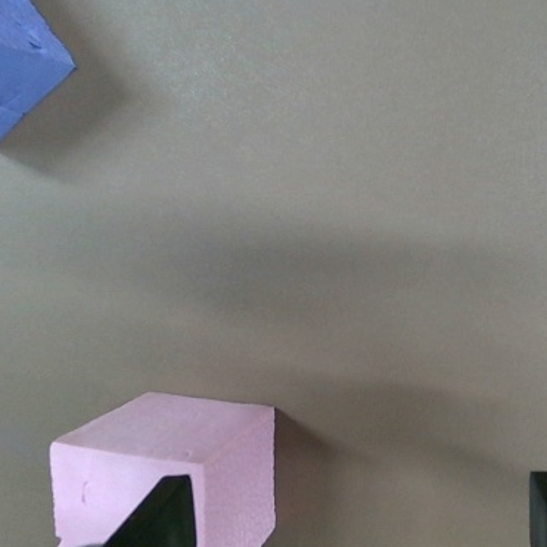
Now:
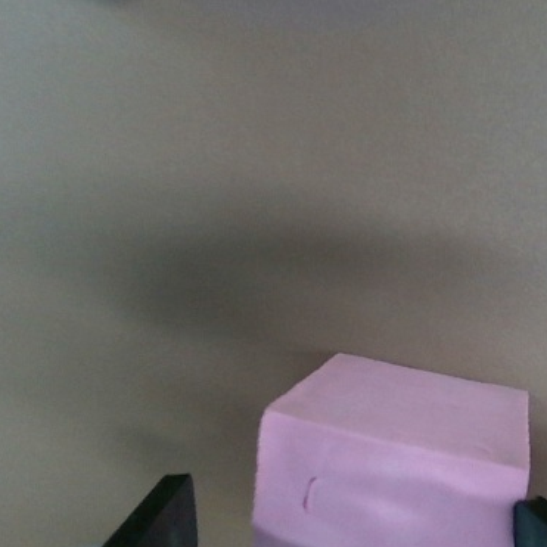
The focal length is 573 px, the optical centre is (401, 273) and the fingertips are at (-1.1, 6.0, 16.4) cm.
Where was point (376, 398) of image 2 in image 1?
[144, 425]
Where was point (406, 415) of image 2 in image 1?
[155, 435]
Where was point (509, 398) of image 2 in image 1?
[253, 414]
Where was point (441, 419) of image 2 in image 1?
[178, 436]
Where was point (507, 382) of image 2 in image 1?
[262, 402]
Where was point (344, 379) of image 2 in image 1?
[132, 412]
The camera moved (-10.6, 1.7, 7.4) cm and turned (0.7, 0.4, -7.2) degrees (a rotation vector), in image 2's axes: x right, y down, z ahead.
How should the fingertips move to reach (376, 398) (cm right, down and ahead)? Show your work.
Same point in image 1: (144, 425)
Lens distortion: small
Without the rotation = (144, 425) rotated by (-0.7, -0.4, 7.2) degrees = (121, 399)
Disparity in x = 121 − 376 = -255 px
Pixels from centre = 121 − 401 = -280 px
Depth = (focal length × move right − pixels from centre × move ahead) ÷ disparity = (573 × (-10.6) − (-280) × 7.4) ÷ (-255) = (-6073.8 − (-2072)) ÷ (-255) = -4001.8 ÷ (-255) = 15.7 cm
Right of the camera = (x − centre x) × depth ÷ focal length = (376 − 401) × 15.7 ÷ 573 = -0.7 cm
Down from the camera = (y − centre y) × depth ÷ focal length = (398 − 273) × 15.7 ÷ 573 = 3.4 cm
From the fingertips = (right, down, depth) − fingertips = (-0.7, 3.4, 15.7) − (-1.1, 6.0, 16.4) = (0.4, -2.6, -0.7) cm
Between the fingers? no
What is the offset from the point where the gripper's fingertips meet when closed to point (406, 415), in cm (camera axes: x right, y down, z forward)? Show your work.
Same point in image 1: (155, 435)
Lens distortion: small
Without the rotation = (155, 435) rotated by (-0.7, -0.4, 7.2) degrees = (131, 410)
Disparity in x = 131 − 406 = -275 px
Pixels from centre = 131 − 401 = -270 px
Depth = (focal length × move right − pixels from centre × move ahead) ÷ disparity = (573 × (-10.6) − (-270) × 7.4) ÷ (-275) = (-6073.8 − (-1998)) ÷ (-275) = -4075.8 ÷ (-275) = 14.8 cm
Right of the camera = (x − centre x) × depth ÷ focal length = (406 − 401) × 14.8 ÷ 573 = 0.1 cm
Down from the camera = (y − centre y) × depth ÷ focal length = (415 − 273) × 14.8 ÷ 573 = 3.7 cm
From the fingertips = (right, down, depth) − fingertips = (0.1, 3.7, 14.8) − (-1.1, 6.0, 16.4) = (1.2, -2.3, -1.6) cm
Between the fingers? no
